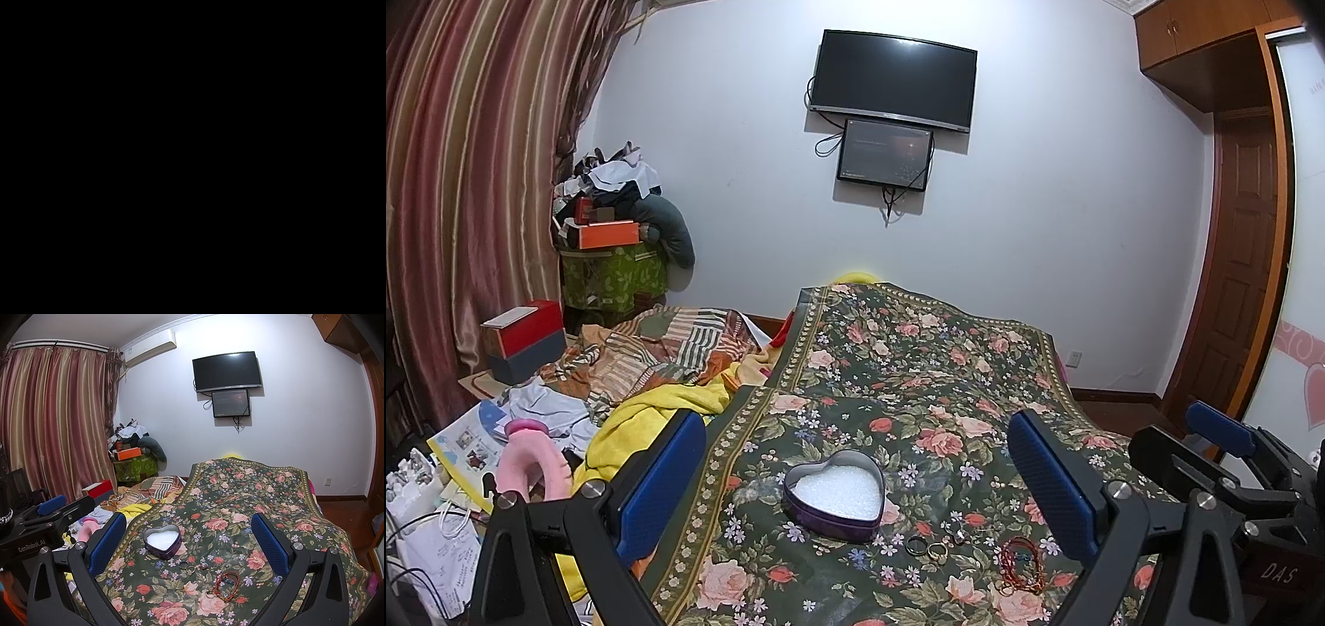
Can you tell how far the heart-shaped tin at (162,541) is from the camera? 0.34 m
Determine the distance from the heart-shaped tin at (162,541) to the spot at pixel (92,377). 2.30 m
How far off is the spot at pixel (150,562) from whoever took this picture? 0.29 m
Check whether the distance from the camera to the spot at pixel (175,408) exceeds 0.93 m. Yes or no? yes
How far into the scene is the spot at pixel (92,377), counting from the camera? 1.46 m
